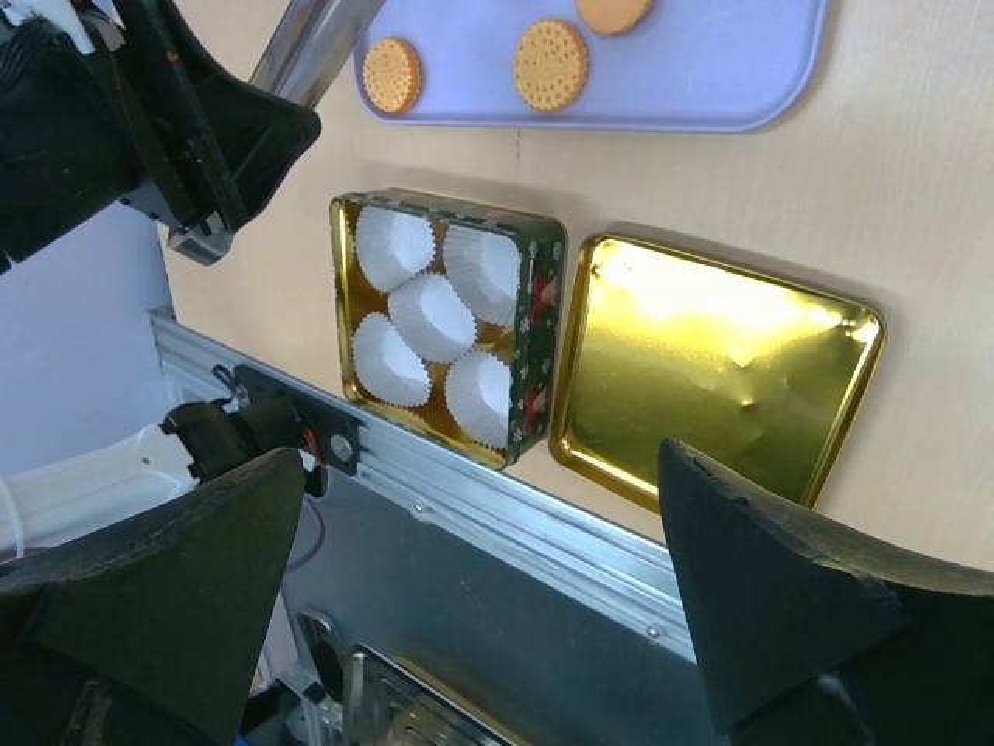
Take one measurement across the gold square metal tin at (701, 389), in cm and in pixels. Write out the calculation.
Physical span ≈ 17.6 cm
Endpoints: (564, 350), (845, 431)
Span in the image = √((845 − 564)² + (431 − 350)²) = 292 px
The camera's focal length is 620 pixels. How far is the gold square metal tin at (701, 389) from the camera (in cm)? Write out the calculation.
Depth = focal length × physical span ÷ span in the image = 620 × 17.6 ÷ 292 = 37.4 cm
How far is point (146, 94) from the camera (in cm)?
23.2
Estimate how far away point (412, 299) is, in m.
0.460
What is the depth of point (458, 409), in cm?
46.5
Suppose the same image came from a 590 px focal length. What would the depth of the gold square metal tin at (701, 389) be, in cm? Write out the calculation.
Depth = focal length × physical span ÷ span in the image = 590 × 17.6 ÷ 292 = 35.6 cm
